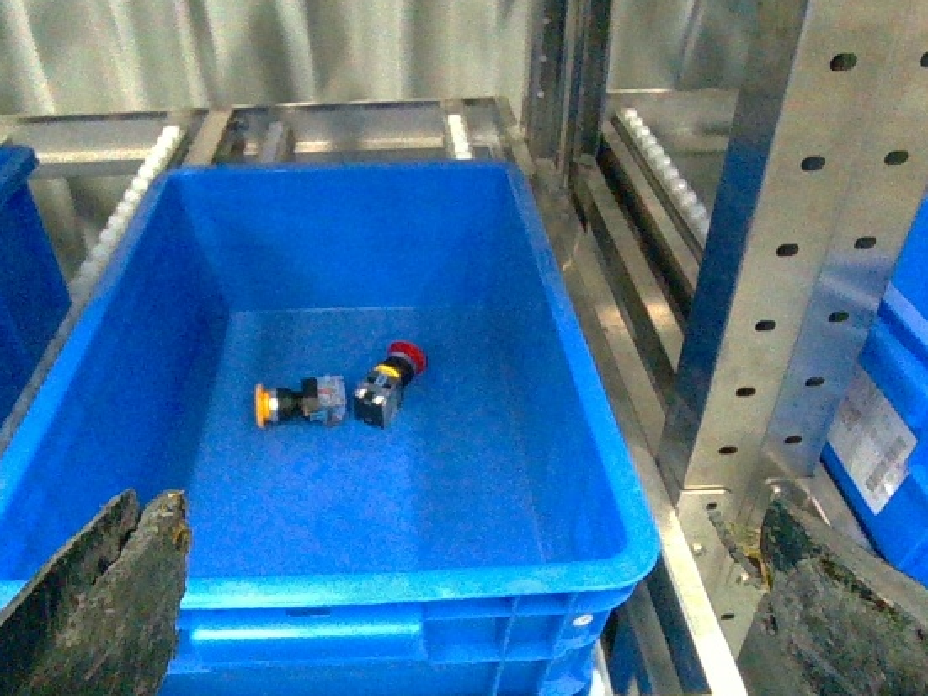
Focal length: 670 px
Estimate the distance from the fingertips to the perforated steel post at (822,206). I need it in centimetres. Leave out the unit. 34.2
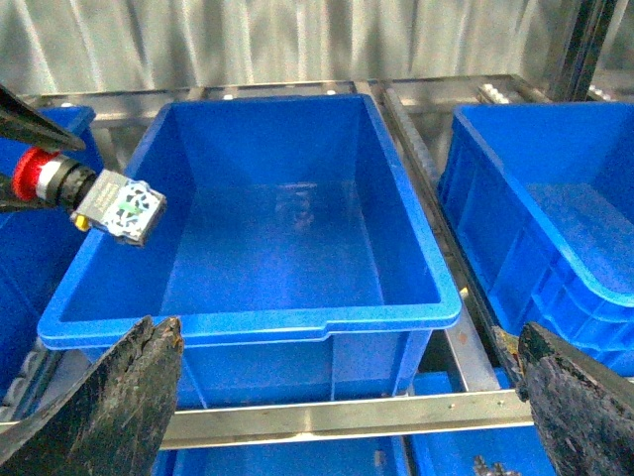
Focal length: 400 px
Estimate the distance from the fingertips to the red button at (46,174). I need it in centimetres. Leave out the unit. 23.2
